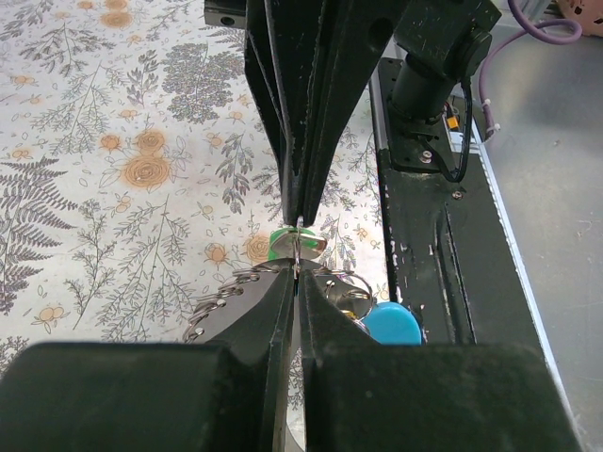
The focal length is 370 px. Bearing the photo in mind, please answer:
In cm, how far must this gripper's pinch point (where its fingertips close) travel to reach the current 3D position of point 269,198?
21.4

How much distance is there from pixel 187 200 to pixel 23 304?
15.0 centimetres

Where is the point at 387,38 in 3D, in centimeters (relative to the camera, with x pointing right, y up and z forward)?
(2.6, 6.0, 11.3)

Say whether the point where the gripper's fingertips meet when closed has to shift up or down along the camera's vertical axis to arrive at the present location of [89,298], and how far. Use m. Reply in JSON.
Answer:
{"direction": "down", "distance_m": 0.034}

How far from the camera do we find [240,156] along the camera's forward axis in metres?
0.380

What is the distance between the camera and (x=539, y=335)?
307mm

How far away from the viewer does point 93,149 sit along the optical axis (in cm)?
36.2

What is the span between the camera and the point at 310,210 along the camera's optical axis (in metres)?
0.150

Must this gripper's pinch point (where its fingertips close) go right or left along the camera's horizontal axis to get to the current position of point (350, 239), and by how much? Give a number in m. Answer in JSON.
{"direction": "right", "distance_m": 0.047}

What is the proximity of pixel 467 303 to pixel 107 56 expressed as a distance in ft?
1.605

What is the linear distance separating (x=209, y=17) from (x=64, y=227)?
0.247 meters

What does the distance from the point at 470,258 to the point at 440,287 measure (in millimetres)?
45

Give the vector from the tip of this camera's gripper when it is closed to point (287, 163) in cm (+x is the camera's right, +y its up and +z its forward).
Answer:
(-0.2, 4.4, -1.0)

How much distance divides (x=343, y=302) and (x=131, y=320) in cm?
18.9

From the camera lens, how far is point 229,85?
44.0 centimetres

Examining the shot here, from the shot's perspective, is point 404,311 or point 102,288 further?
point 102,288

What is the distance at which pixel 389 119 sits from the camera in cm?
42.4

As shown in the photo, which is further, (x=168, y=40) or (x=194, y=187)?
(x=168, y=40)

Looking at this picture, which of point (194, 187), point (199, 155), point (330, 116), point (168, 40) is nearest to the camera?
point (330, 116)

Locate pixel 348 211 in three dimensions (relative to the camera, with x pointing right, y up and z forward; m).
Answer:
(0.043, 0.019, 0.358)

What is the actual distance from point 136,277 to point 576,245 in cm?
41.7

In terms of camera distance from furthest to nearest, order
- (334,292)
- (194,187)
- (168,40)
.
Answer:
(168,40), (194,187), (334,292)

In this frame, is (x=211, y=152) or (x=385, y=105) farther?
(x=385, y=105)

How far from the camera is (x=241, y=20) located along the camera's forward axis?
15.5 cm

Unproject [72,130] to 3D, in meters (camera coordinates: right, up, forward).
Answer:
(-0.238, 0.103, 0.373)

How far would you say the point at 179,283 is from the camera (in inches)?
11.71

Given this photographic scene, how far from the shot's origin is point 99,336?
0.268 metres
